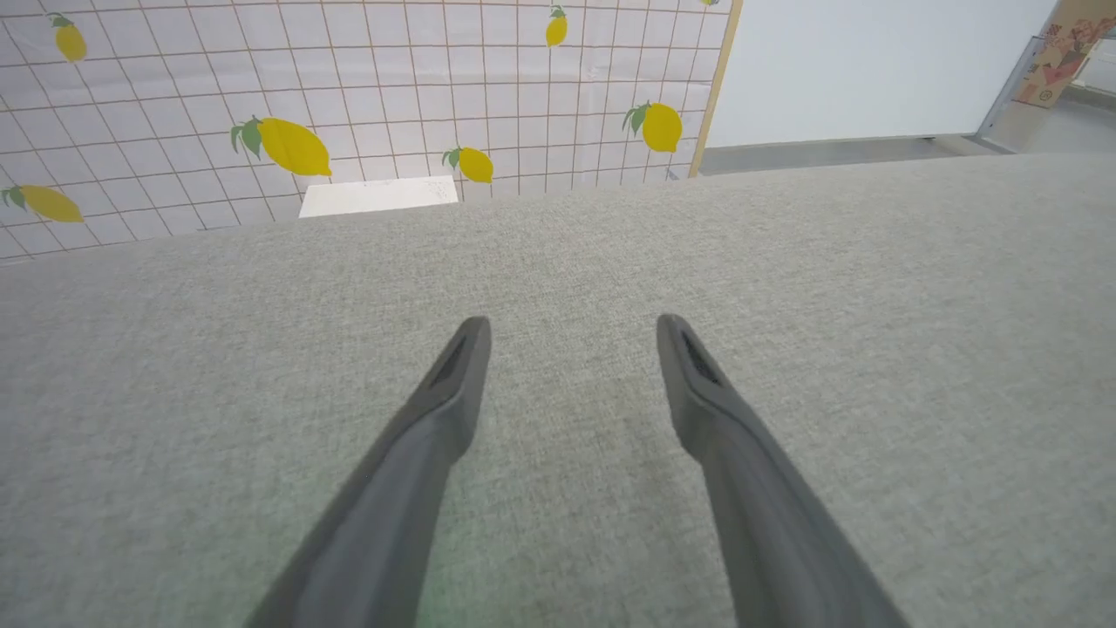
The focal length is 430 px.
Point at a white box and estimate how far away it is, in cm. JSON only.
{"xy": [380, 197], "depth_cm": 60.6}
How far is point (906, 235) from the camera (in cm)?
20.5
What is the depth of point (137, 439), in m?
0.105
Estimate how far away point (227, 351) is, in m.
0.130
